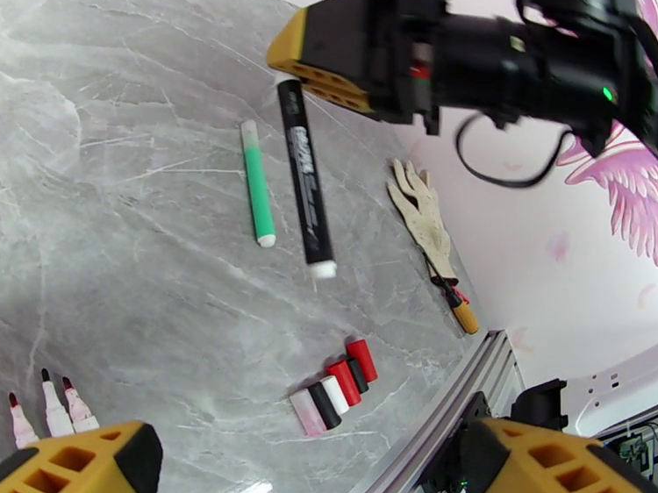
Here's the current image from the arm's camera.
Seen from the wrist camera, the green pen seen at (265, 232) is offset from the fingertips by 4.1 centimeters left.
Depth-wise, along the approach, the green pen seen at (265, 232) lies in front of the fingers by 22.1 centimeters.
